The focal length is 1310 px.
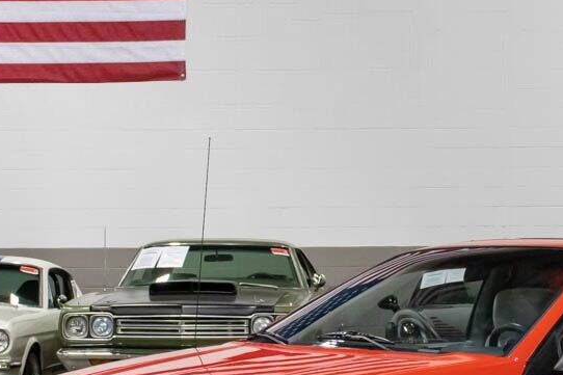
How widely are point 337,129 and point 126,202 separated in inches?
101

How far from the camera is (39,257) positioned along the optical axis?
50.2 feet

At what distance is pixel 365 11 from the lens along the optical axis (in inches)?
601

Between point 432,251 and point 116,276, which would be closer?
point 432,251

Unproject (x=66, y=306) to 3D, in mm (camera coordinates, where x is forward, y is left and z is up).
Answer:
(9514, 1513, -853)

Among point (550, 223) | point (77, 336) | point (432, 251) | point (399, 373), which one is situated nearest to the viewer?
point (399, 373)

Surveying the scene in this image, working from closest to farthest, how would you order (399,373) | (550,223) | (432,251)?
1. (399,373)
2. (432,251)
3. (550,223)

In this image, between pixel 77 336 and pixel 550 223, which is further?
pixel 550 223

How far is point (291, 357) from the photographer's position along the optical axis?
397cm

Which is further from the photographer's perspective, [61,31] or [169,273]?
[61,31]

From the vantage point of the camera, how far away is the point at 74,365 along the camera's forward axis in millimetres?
9623

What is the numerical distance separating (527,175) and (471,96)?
112 cm

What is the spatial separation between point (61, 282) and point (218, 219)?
4.10 meters

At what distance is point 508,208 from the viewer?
1489 cm

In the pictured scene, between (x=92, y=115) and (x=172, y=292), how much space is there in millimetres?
6132

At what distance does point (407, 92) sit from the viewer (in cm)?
1511

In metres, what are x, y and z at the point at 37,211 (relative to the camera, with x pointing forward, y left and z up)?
(15.40, 2.76, -0.28)

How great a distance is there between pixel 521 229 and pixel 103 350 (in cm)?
683

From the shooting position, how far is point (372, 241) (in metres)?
15.0

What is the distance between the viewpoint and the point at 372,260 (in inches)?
591

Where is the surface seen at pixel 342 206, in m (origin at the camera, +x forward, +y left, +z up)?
(15.07, -0.70, -0.21)

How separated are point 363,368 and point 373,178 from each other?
1146 cm

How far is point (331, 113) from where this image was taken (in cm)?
1515
